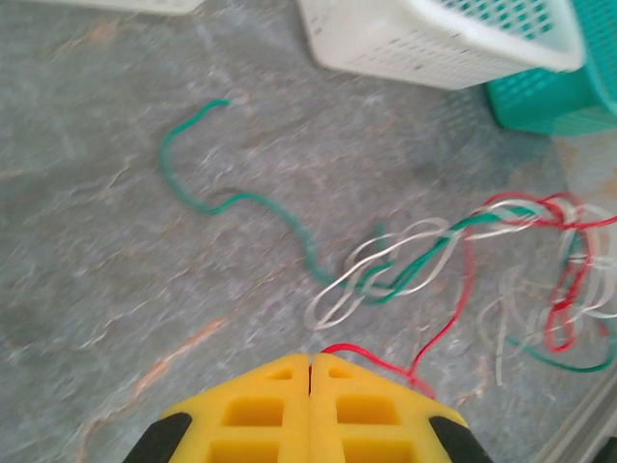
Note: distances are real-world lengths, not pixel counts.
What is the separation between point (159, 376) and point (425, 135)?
0.974ft

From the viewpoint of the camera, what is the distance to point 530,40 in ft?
1.176

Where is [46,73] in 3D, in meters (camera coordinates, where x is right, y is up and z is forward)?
(-0.127, 0.077, 0.181)

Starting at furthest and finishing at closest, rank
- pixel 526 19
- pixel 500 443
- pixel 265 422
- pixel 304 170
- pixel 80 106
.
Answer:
pixel 526 19 > pixel 500 443 > pixel 304 170 > pixel 80 106 > pixel 265 422

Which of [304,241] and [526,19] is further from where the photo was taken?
[526,19]

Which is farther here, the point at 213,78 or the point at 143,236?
the point at 213,78

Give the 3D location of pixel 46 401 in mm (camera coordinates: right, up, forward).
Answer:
(-106, -69, 152)

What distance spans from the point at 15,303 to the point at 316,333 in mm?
152

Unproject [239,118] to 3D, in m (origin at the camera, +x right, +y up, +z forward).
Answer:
(-0.043, 0.071, 0.239)

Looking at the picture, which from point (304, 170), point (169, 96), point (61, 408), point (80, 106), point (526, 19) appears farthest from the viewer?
point (526, 19)

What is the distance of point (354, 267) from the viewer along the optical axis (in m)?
0.264

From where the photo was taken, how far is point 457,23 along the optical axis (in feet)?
0.690

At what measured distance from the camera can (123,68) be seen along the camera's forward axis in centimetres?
20.4

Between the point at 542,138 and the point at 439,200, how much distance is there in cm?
28.1

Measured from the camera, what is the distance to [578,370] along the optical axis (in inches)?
16.16

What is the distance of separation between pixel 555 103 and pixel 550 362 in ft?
0.863

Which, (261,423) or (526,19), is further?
(526,19)

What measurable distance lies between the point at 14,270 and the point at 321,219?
0.167 m

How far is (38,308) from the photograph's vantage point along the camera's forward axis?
0.157 m

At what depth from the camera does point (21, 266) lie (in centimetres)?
15.8

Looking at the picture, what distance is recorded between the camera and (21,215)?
0.532 ft

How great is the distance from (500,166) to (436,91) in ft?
0.380

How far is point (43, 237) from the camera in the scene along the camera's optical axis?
0.164 meters
